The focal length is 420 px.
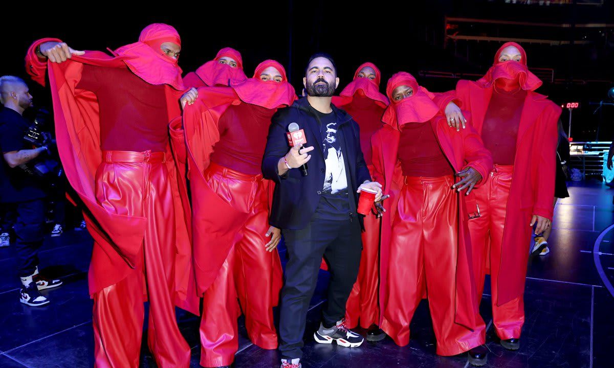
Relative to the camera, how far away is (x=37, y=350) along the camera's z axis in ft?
9.22

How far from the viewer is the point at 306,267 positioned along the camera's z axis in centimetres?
249

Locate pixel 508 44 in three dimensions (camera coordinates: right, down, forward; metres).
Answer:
(1.48, -1.03, 3.04)

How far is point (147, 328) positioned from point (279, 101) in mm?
1958

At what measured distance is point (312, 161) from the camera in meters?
2.43

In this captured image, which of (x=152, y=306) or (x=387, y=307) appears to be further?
(x=387, y=307)

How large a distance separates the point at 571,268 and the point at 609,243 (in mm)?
1674

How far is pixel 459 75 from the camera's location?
60.2ft

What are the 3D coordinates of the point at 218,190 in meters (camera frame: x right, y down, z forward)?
(-0.57, 0.04, 2.67)

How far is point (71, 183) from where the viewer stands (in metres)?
2.10

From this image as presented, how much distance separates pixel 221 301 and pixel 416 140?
168 centimetres

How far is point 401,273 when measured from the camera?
2.84m

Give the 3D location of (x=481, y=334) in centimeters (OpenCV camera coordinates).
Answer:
(114, 98, 271)

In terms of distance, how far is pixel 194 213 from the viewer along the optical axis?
8.38 ft

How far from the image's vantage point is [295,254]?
248 cm

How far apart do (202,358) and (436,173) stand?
1909mm

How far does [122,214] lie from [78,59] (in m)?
0.88

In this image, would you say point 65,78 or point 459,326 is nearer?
point 65,78

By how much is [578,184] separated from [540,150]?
1301 cm

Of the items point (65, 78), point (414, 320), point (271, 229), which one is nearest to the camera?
point (65, 78)

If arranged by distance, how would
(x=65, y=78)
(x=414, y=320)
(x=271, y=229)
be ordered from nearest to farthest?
(x=65, y=78), (x=271, y=229), (x=414, y=320)

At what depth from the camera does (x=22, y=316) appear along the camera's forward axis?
11.1ft

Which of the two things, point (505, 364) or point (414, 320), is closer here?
point (505, 364)
